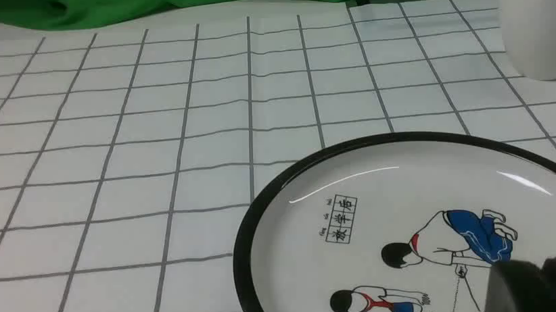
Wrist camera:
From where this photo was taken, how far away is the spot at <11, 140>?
442 mm.

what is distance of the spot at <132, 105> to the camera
470 mm.

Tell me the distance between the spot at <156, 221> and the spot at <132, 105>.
145 mm.

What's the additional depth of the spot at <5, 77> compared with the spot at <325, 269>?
221 mm.

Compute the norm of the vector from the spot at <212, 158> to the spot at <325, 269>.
131 mm.

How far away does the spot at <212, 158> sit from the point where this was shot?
403 mm.

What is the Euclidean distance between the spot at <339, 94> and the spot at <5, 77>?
285 mm.

